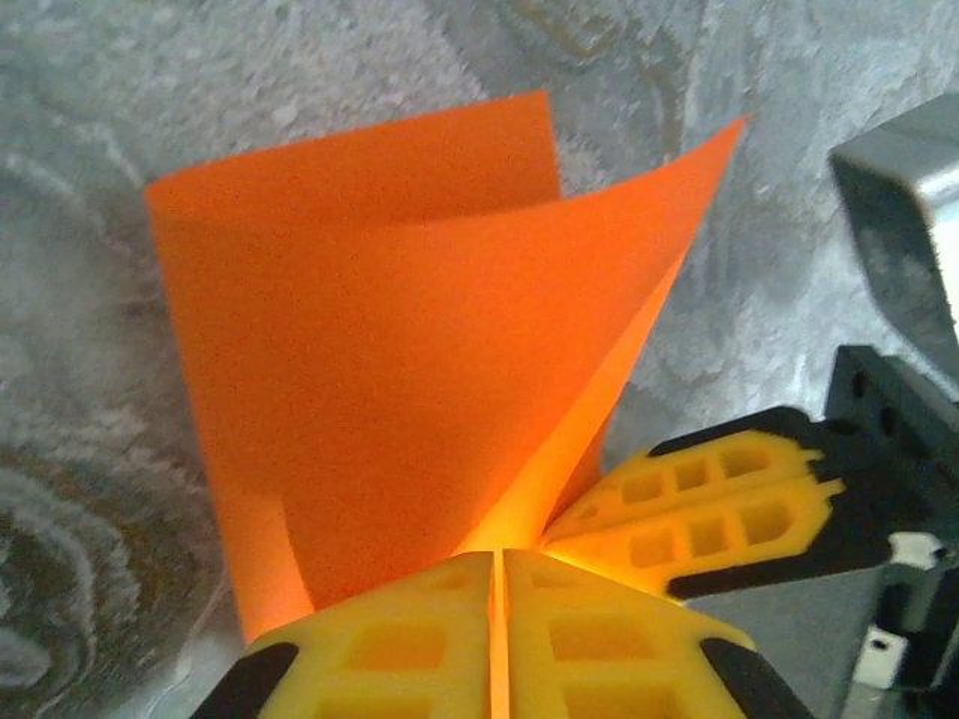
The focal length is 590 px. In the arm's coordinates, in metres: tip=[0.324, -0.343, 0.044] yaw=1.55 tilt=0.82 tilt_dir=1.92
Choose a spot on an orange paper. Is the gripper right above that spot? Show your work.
Orange paper: at (390, 345)
Where the gripper would land: (400, 529)
Error right in the picture ≈ -0.003 m
Error up in the picture ≈ 0.036 m
Picture right, in the arm's axes = (cos(yaw), sin(yaw)) = (cos(1.55), sin(1.55)) = (0.021, 1.000)
Picture up, in the arm's axes = (-sin(yaw), cos(yaw)) = (-1.000, 0.021)
Move = error right * picture right + error up * picture up = -0.003 * (0.021, 1.000) + 0.036 * (-1.000, 0.021) = (-0.036, -0.002) m
New position = tip + move = (0.324, -0.343) + (-0.036, -0.002) = (0.288, -0.345) m
Length of the move = sqrt((-0.036)^2 + (-0.002)^2) = 0.036 m
Lined up (within 0.02 m)? 0.036 >= 0.02, so no
